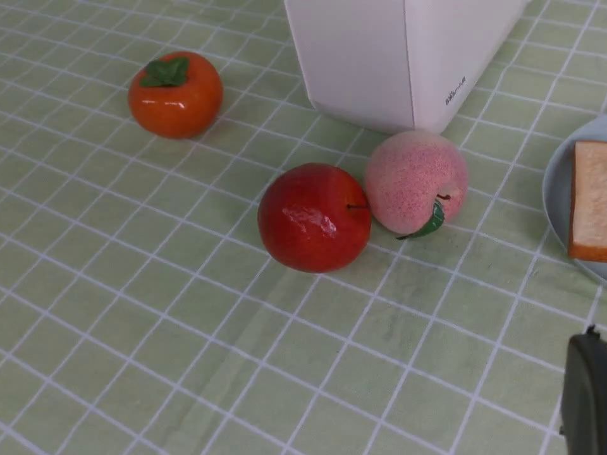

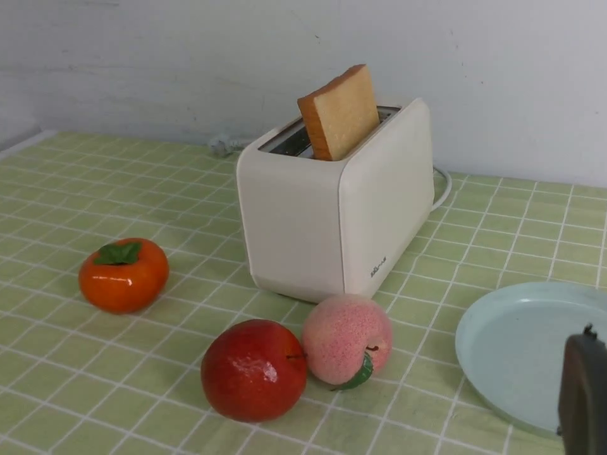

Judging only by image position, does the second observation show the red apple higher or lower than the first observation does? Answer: lower
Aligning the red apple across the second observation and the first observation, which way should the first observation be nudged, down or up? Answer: down
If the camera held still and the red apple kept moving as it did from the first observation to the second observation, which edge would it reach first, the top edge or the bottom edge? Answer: the bottom edge
